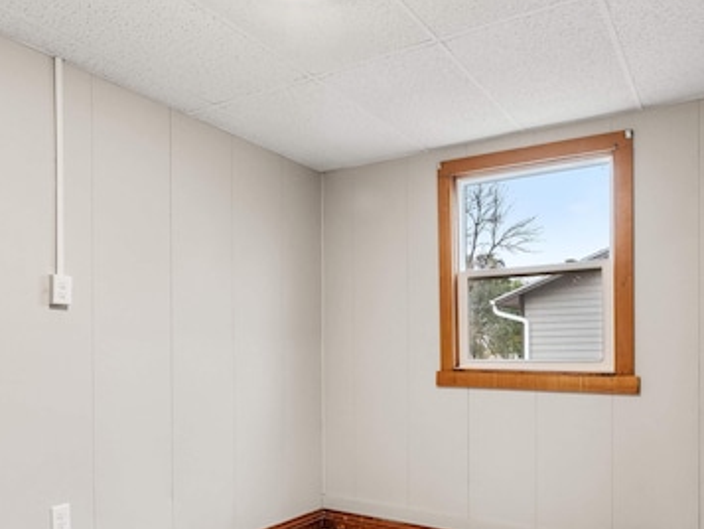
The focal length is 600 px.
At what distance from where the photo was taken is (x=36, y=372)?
2.52m

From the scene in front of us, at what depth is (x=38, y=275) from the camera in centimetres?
258

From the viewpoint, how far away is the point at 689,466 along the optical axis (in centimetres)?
261

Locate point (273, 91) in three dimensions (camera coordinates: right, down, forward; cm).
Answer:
(-35, -80, 295)

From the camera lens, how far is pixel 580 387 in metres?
2.95

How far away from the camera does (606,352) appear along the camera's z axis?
2972 millimetres

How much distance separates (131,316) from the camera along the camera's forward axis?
2.91m

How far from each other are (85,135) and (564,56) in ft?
6.79

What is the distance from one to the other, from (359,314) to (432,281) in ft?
1.88

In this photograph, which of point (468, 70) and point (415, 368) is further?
point (415, 368)

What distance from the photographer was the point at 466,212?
3.60 metres

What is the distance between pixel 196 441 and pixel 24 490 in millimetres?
854

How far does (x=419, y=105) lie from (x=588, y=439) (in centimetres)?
190

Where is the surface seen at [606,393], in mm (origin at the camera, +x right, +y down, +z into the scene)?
(1305, 661, 2878)

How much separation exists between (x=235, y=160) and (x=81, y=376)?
1465mm

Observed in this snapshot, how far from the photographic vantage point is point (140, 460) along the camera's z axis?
9.45 feet

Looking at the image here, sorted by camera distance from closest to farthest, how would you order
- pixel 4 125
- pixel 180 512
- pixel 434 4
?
pixel 434 4
pixel 4 125
pixel 180 512

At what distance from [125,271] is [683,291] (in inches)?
104

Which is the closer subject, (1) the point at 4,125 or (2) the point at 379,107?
(1) the point at 4,125

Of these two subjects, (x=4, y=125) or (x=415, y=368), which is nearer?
(x=4, y=125)

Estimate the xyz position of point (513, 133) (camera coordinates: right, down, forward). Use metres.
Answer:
(0.91, -0.72, 3.32)

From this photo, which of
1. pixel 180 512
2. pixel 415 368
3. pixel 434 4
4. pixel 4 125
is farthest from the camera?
pixel 415 368

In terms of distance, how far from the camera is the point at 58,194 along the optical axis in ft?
8.75
